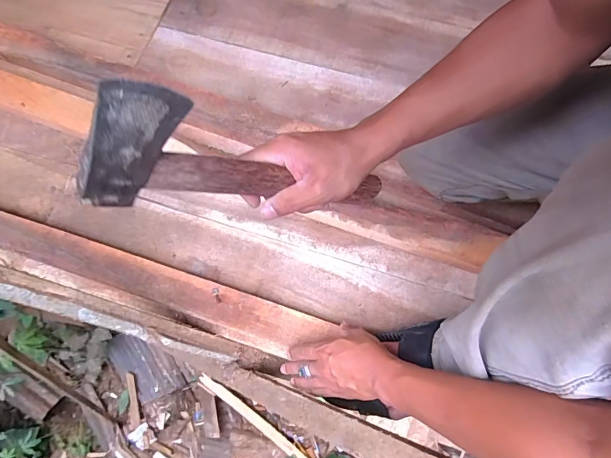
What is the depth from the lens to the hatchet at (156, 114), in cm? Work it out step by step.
Edges: (77, 181), (295, 181)
Actual span across the view ≈ 18.4 cm
Apparent span = 295 − 77 = 218 px
Focal length ≈ 400 px
Distance = focal length × actual span ÷ apparent span = 400 × 18.4 ÷ 218 = 33.8 cm
